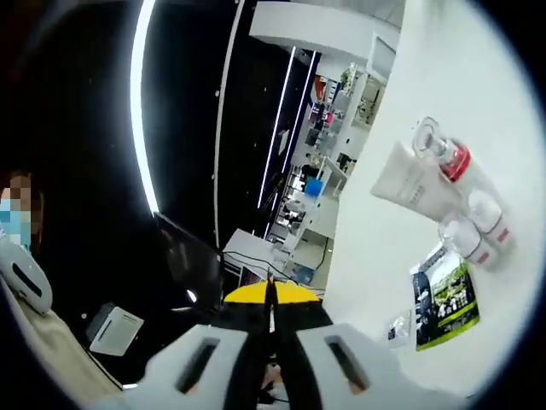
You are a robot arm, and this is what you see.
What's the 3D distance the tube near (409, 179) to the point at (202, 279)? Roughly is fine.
Roughly 0.9 metres in a straight line.

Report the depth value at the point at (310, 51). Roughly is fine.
It's about 4.0 metres away.

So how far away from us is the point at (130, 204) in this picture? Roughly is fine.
Approximately 1.7 metres.

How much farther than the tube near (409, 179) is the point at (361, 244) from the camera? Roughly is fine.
Looks like 0.4 metres.

